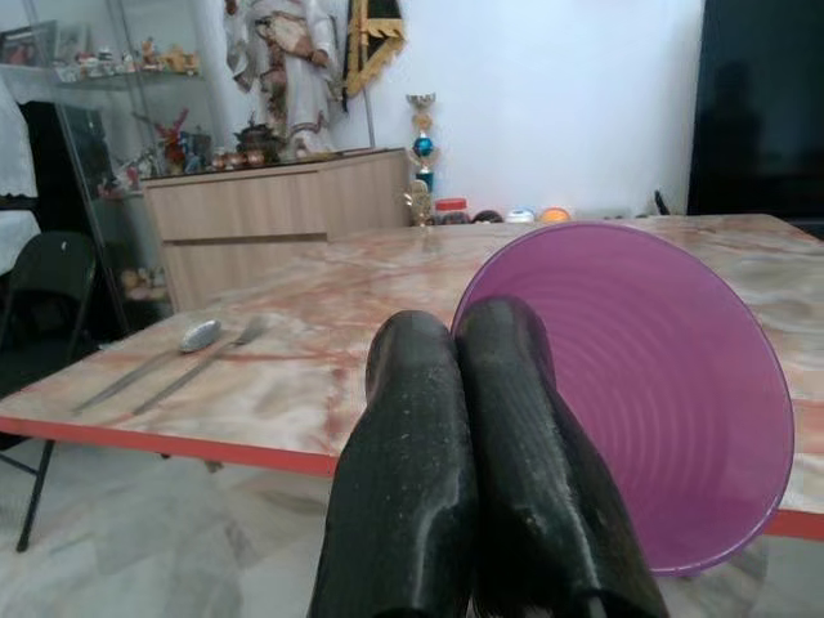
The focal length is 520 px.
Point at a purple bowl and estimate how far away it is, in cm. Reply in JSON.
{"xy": [644, 388], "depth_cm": 13.8}
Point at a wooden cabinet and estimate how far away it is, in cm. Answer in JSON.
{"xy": [278, 211], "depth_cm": 129.4}
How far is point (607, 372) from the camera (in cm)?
14.2
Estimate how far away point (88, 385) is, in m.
0.517
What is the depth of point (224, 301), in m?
0.756
